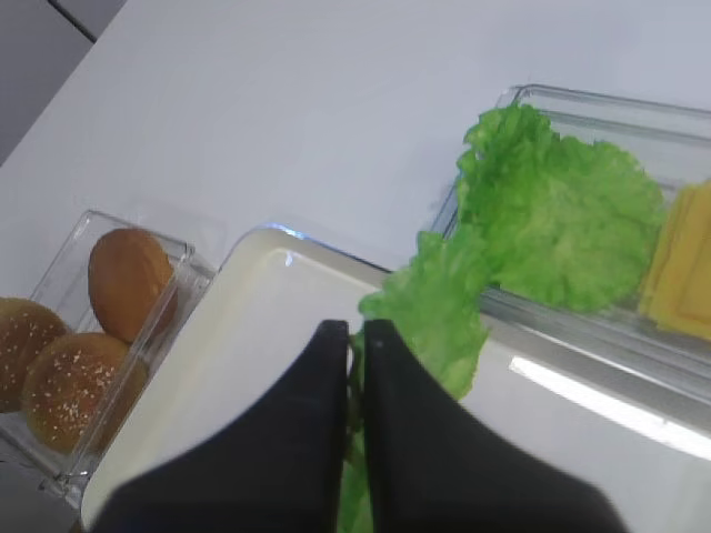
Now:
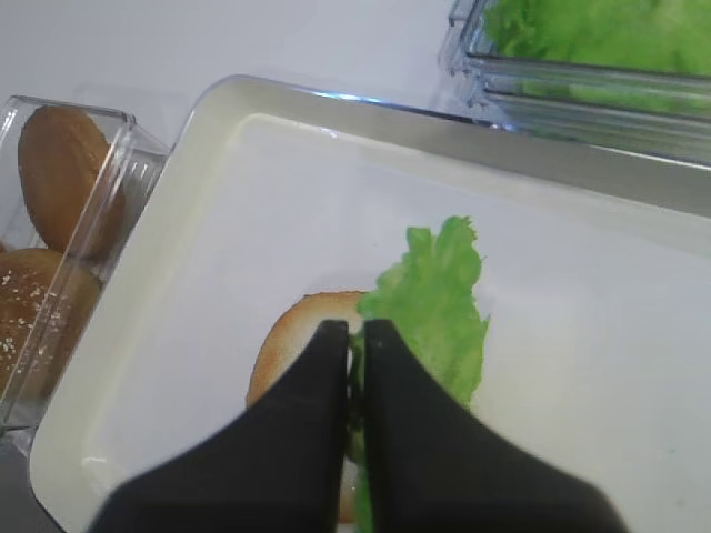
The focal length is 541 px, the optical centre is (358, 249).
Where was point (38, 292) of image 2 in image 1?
[101, 370]
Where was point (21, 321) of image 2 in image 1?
[86, 392]
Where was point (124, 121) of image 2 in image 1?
[185, 248]
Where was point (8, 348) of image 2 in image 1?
[73, 412]
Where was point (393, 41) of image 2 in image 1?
[389, 213]
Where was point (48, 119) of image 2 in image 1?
[126, 239]
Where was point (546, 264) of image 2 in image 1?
[480, 394]
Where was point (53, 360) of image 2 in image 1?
[107, 425]
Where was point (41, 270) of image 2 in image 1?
[104, 353]
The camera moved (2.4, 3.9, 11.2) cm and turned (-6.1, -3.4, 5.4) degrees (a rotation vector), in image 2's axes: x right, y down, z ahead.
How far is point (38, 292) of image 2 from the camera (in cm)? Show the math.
Match in image 1: (101, 370)
Lens distortion: small
With the camera's turn undone = (101, 370) rotated by (6.1, 3.4, -5.4) degrees = (153, 330)
Parallax in x = 153 - 38 = 115 px
Pixels from centre = 153 - 358 = -205 px
Depth = (focal length * move right - pixels from centre * move ahead) / parallax = (541 * 2.4 - (-205) * 11.2) / 115 = (1298.4 - (-2296)) / 115 = 3594.4 / 115 = 31.3 cm
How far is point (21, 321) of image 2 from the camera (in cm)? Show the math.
Match in image 1: (86, 392)
Lens distortion: small
With the camera's turn undone = (86, 392) rotated by (6.1, 3.4, -5.4) degrees = (142, 351)
Parallax in x = 142 - 21 = 121 px
Pixels from centre = 142 - 358 = -216 px
Depth = (focal length * move right - pixels from centre * move ahead) / parallax = (541 * 2.4 - (-216) * 11.2) / 121 = (1298.4 - (-2419.2)) / 121 = 3717.6 / 121 = 30.7 cm
